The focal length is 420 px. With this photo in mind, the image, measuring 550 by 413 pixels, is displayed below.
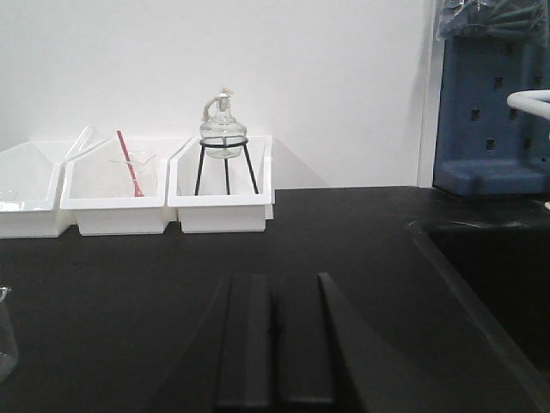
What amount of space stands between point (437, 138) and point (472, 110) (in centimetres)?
7.5

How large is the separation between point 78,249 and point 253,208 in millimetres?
258

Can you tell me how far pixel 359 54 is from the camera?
77.5 cm

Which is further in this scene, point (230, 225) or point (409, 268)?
point (230, 225)

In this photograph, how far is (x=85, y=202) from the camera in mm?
621

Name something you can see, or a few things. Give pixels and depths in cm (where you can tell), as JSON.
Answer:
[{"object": "blue rack", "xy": [494, 113], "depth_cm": 77.5}, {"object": "beaker", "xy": [4, 338]}, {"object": "sink", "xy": [485, 259], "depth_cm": 55.2}]

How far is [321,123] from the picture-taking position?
81.3cm

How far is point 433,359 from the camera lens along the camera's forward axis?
37.5 centimetres

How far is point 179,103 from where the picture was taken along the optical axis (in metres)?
0.801

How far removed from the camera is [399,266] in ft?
1.767

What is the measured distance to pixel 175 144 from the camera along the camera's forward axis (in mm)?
814

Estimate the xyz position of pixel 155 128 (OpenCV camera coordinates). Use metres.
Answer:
(-0.228, -0.123, 0.816)

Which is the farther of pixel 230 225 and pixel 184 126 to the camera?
pixel 184 126

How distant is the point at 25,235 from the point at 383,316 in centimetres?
54.1

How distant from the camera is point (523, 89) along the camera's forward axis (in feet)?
2.504

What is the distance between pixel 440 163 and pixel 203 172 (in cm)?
44.5

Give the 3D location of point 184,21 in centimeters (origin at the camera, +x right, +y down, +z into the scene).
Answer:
(-15.9, -30.4, 75.5)
